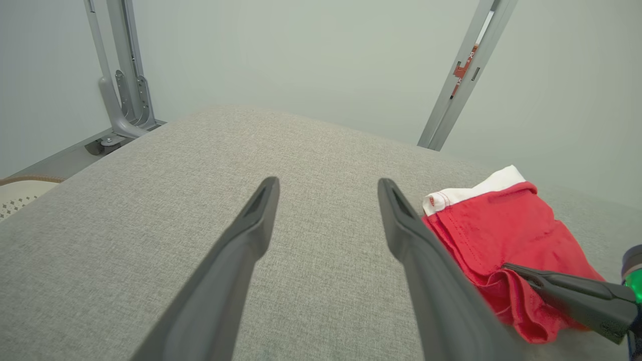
distance from camera to the surface at 421,91? (in inches) Reply in plain English. Measured from the camera, the surface at 421,91 is 27.1 inches away.
distance from camera to the garment seen at 501,231? (in inches) Reply in plain English. Measured from the camera, the garment seen at 501,231 is 8.9 inches away.
distance from camera to the surface at 382,333? (in inches) Reply in plain English. Measured from the camera, the surface at 382,333 is 7.1 inches away.
distance from camera to the surface at 325,57? (in inches) Reply in plain English. Measured from the camera, the surface at 325,57 is 27.5 inches away.
distance from camera to the surface at 499,28? (in inches) Reply in plain English. Measured from the camera, the surface at 499,28 is 22.7 inches away.
distance from camera to the surface at 287,179? (in inches) Reply in plain English. Measured from the camera, the surface at 287,179 is 11.8 inches away.
